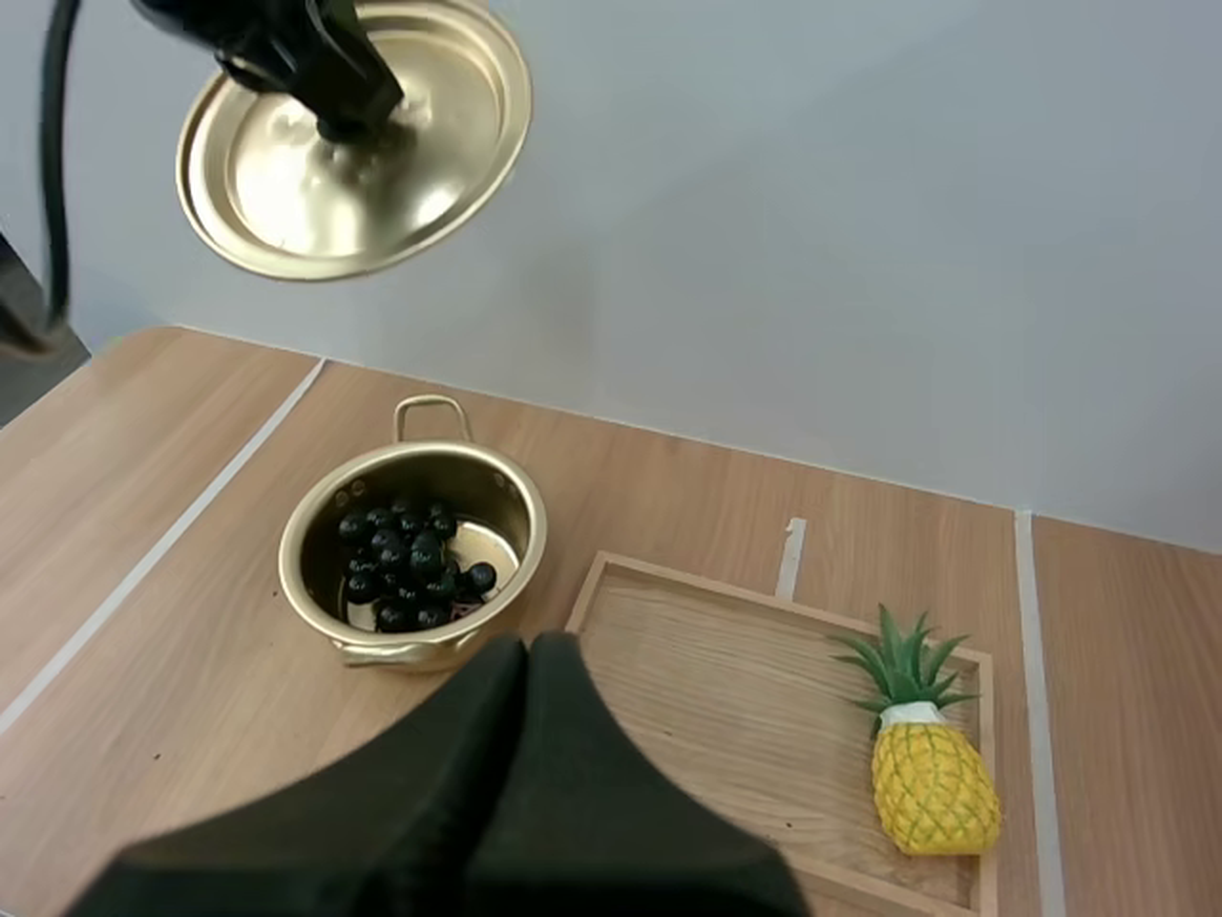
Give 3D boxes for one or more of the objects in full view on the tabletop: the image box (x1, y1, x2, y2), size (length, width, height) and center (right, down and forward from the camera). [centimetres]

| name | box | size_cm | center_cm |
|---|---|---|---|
| gold metal pot | [279, 395, 546, 671] | [16.6, 15.9, 7.9] | [-12.0, 7.1, 48.4] |

